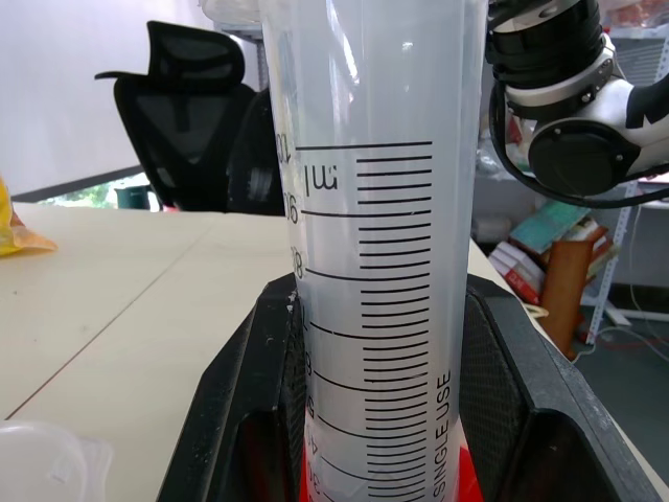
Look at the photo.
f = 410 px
Input: Of the spot at pixel (470, 304) and the spot at pixel (612, 145), which lies nearer to the camera?
Output: The spot at pixel (470, 304)
Input: Of the spot at pixel (31, 402) and the spot at pixel (302, 407), which lies nearer to the camera?
Output: The spot at pixel (302, 407)
Input: From the camera, how far is the spot at pixel (382, 241)? Round it.
Output: 3 in
Input: Measure how far the spot at pixel (612, 145) and the spot at pixel (31, 402) are from each other. Round it.
Output: 16 in
Input: So how far away from us is the spot at pixel (411, 256) in this picture? Round it.
Output: 3 in
Input: what depth is the spot at pixel (299, 232) at
Round it.
Output: 3 in
